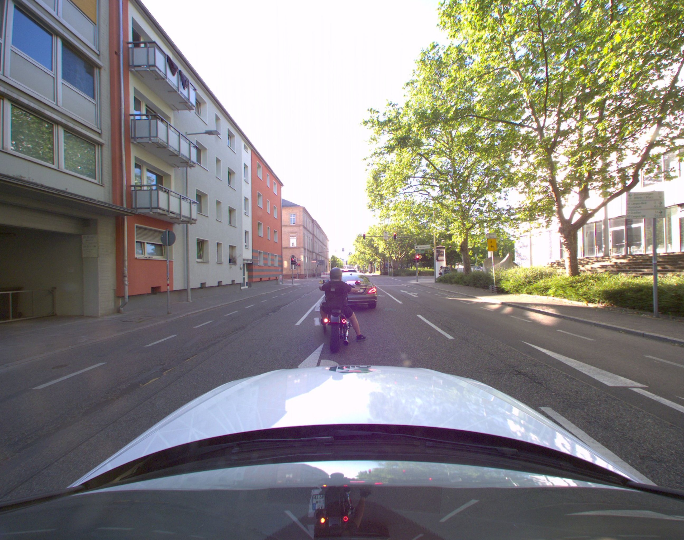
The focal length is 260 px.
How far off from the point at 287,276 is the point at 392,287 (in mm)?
30628

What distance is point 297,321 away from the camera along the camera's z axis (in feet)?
25.6

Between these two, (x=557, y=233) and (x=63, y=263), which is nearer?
(x=63, y=263)

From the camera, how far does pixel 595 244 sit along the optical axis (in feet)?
73.8

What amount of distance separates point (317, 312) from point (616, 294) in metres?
10.2

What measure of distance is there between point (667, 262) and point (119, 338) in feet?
78.0

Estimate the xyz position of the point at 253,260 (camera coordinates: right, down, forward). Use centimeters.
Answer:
(-754, -66, 2062)

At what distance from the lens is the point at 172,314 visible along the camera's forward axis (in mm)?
9667

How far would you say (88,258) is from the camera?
889cm

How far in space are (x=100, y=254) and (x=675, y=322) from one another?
17.2 m

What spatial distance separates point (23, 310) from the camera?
29.8 feet

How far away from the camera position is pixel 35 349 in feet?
18.1

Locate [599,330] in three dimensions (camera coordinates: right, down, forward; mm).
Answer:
(6304, 1538, 6394)

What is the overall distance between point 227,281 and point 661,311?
790 inches

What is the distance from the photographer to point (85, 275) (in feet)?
29.2

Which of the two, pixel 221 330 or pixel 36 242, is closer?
pixel 221 330

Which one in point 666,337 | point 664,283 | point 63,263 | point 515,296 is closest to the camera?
point 666,337

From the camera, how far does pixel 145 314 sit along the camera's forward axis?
31.1 feet

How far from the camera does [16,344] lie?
579cm

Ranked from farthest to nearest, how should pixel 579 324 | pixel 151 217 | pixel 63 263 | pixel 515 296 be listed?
pixel 515 296 > pixel 151 217 > pixel 63 263 > pixel 579 324

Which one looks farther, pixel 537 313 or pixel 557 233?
pixel 557 233

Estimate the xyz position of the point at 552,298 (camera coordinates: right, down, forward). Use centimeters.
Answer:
(883, 129, 1099)

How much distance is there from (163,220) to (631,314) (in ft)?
57.7
